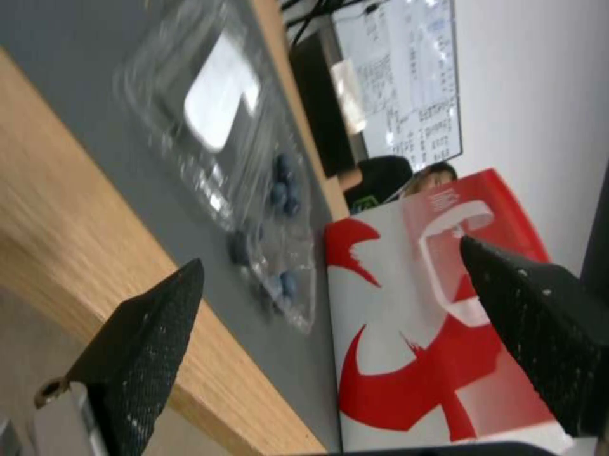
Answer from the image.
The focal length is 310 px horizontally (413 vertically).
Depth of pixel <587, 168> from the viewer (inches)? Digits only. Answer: 116.7
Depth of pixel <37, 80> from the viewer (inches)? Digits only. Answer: 5.1
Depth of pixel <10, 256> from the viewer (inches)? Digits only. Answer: 4.3
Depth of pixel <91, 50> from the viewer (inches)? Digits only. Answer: 6.2
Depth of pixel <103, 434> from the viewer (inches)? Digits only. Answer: 2.6
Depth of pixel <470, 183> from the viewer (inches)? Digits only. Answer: 19.1
